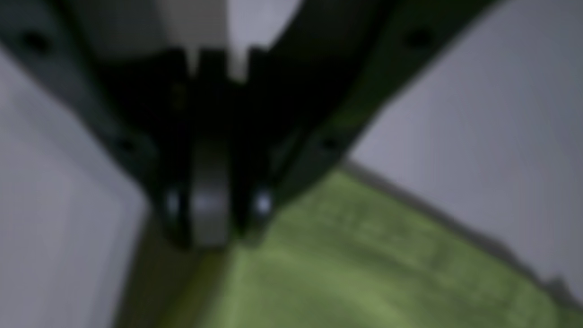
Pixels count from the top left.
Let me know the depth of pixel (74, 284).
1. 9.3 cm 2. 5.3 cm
1. 9.3 cm
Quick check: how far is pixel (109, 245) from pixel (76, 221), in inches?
0.4 in
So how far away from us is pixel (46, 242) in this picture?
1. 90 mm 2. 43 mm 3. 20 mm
1. 90 mm
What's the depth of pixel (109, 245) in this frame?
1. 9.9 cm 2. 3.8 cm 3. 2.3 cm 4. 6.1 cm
1. 9.9 cm
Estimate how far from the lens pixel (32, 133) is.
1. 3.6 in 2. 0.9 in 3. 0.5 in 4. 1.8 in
1. 3.6 in
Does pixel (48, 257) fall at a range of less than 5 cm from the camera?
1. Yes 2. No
2. No
